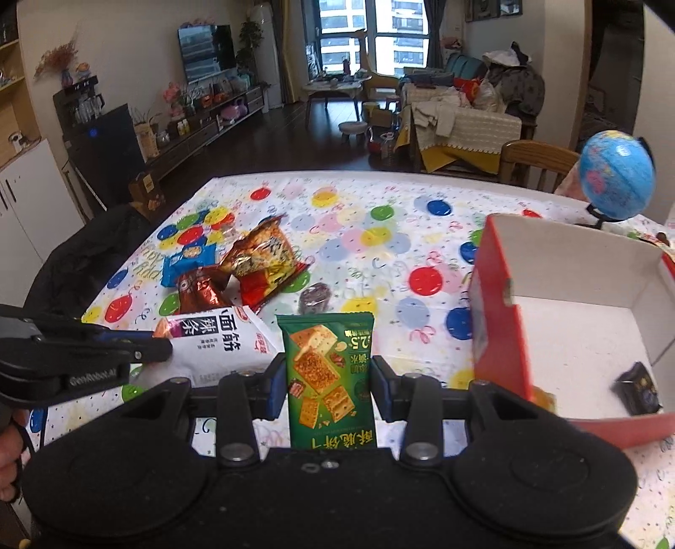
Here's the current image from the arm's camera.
**Depth order question: does the surface at 376,122 come after the red box @ 498,321 going away from the camera? Return a boolean. If it isn't there, say 'not visible'.**
true

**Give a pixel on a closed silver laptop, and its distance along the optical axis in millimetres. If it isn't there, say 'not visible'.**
not visible

**Which one is more in the foreground, the surface at 64,247 or the wooden chair @ 532,163? If it isn't there, say 'not visible'.**
the surface at 64,247

**Find a green cracker packet and give the pixel. If it isn't there, say 'not visible'.**
327,372

